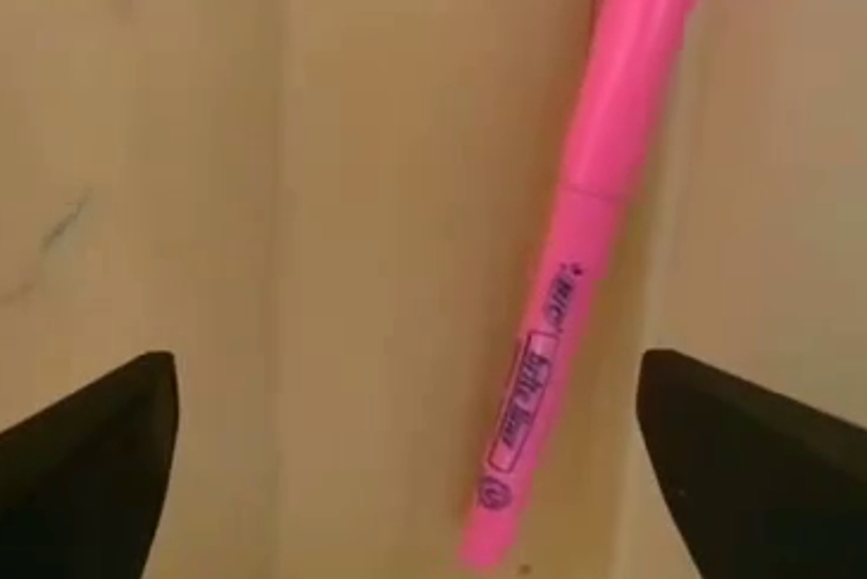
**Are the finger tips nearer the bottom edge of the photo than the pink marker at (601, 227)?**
yes

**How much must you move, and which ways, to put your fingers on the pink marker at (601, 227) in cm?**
right by 2.6, then up by 2.2, then forward by 0.9

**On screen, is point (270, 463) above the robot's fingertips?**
no

